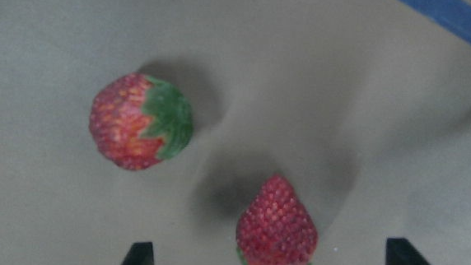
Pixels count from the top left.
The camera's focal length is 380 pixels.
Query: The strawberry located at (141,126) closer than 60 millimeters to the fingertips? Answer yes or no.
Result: No.
